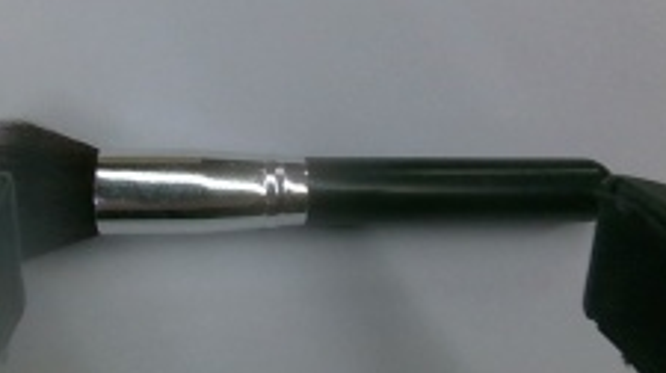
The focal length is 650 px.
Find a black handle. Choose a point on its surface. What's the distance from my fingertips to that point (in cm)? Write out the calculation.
Where the fingertips would meet: at (295, 196), depth ~ 11.2 cm
Black handle: at (409, 187), depth ~ 15.6 cm
Forward = object depth - fingertip depth = 15.6 - 11.2 = 4.4 cm
Right of the fingertips ~ 3.1 cm
Down from the fingertips ~ 0.1 cm
Distance = sqrt(forward**2 + right**2 + down**2) = sqrt(4.4**2 + 3.1**2 + 0.1**2) = 5.4 cm
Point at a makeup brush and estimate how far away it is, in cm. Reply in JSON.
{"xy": [90, 193], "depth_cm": 14.9}
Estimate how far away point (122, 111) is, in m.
0.174
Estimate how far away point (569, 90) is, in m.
0.179
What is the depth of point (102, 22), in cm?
18.0
